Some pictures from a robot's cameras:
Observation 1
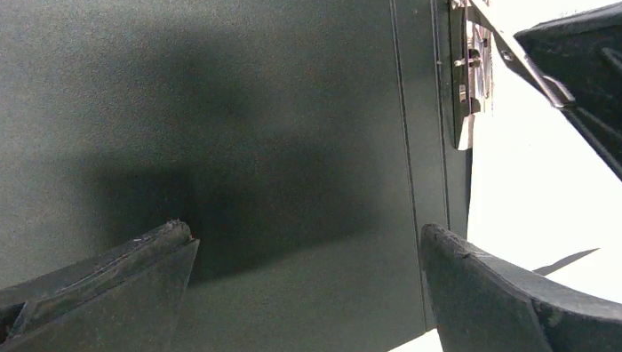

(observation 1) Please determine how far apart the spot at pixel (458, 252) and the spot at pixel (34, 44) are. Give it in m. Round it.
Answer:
0.14m.
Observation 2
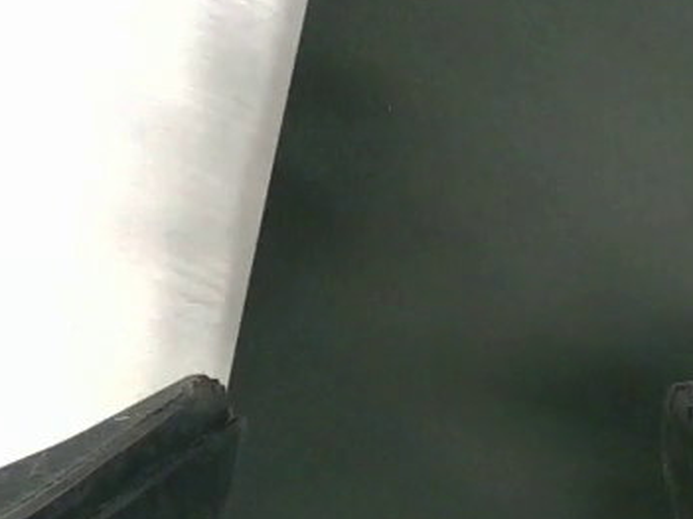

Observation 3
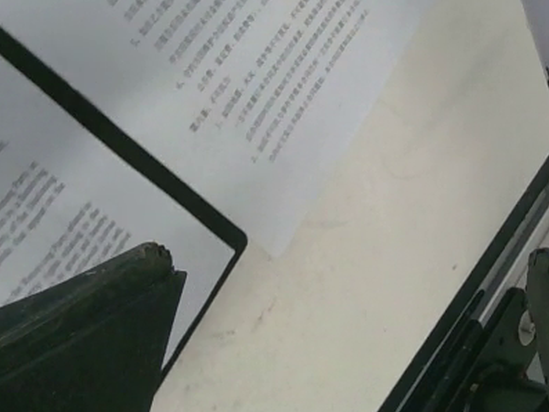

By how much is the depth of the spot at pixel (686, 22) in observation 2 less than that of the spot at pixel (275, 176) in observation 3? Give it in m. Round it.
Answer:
0.12m.
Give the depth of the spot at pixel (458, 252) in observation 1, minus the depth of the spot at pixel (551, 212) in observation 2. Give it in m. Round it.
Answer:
-0.11m.
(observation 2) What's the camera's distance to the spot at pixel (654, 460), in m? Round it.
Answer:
0.25m.
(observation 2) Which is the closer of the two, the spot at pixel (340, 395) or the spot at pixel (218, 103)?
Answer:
The spot at pixel (218, 103).
